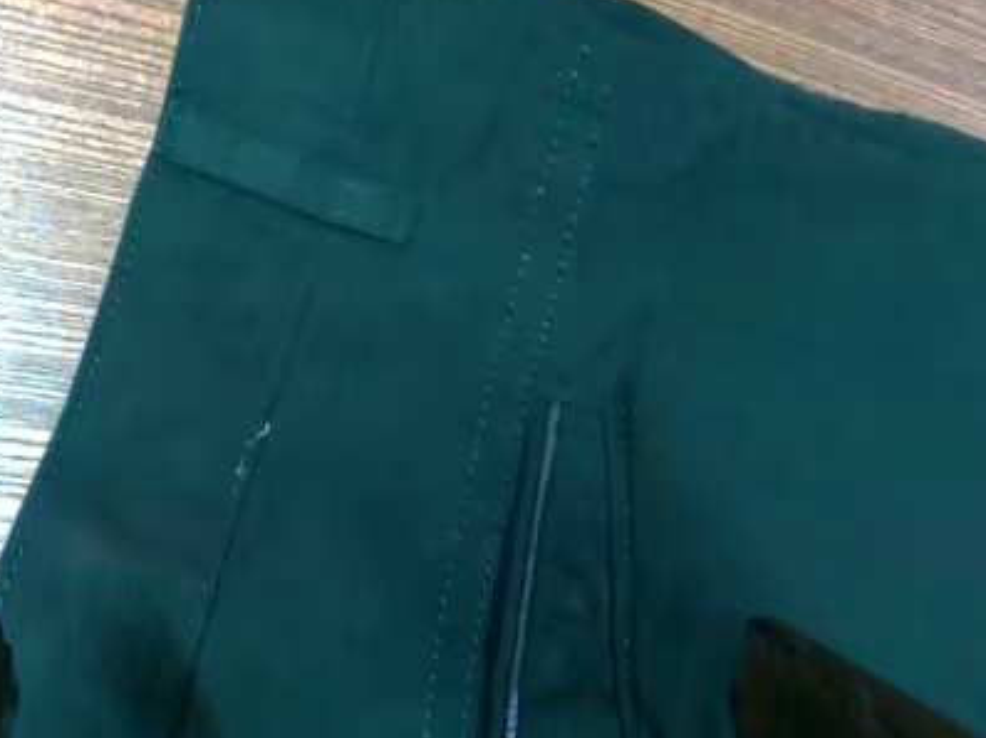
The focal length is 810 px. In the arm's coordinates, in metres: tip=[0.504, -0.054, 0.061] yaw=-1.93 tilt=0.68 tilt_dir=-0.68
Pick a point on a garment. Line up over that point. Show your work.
Garment: pixel (618, 350)
Where the gripper would land: (286, 601)
Offset right in the image ~ 0.078 m
Offset up in the image ~ 0.057 m
Image right, in the arm's axes = (cos(yaw), sin(yaw)) = (cos(-1.93), sin(-1.93)) = (-0.352, -0.936)
Image up, in the arm's axes = (-sin(yaw), cos(yaw)) = (0.936, -0.352)
Move = offset right * image right + offset up * image up = 0.078 * (-0.352, -0.936) + 0.057 * (0.936, -0.352) = (0.026, -0.093) m
Target = tip + move = (0.504, -0.054) + (0.026, -0.093) = (0.530, -0.147) m
Length of the move = sqrt(0.026**2 + (-0.093)**2) = 0.097 m
Lined up already (within 0.02 m)? 0.097 >= 0.02, so no
